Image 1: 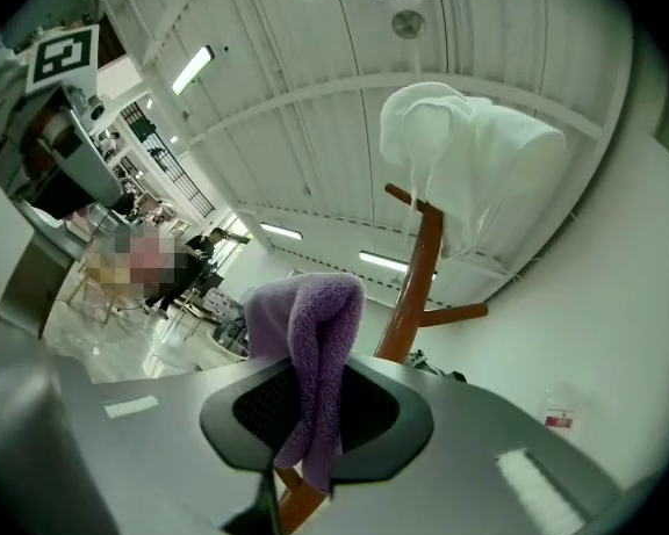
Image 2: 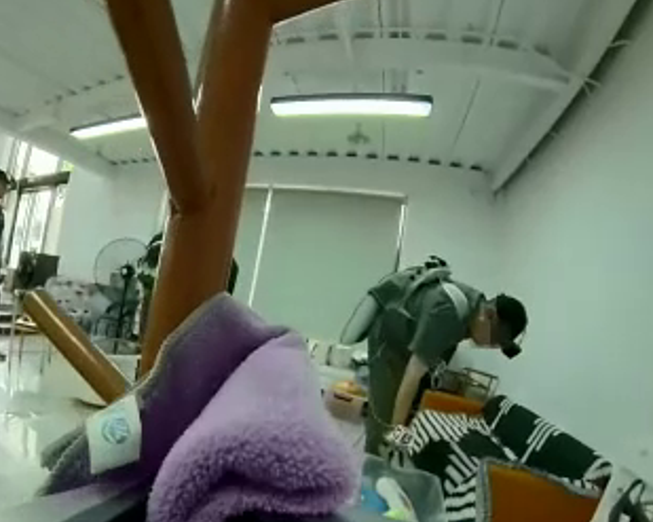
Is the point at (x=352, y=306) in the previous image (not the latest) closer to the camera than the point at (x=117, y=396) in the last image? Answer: Yes.
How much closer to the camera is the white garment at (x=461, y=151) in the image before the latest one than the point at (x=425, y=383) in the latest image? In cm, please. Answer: 297cm.
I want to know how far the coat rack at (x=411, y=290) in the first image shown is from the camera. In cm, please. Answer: Roughly 19cm.
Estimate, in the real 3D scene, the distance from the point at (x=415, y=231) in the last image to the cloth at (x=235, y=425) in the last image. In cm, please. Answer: Roughly 405cm.
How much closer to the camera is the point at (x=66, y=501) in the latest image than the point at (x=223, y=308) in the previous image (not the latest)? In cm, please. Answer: 379cm.
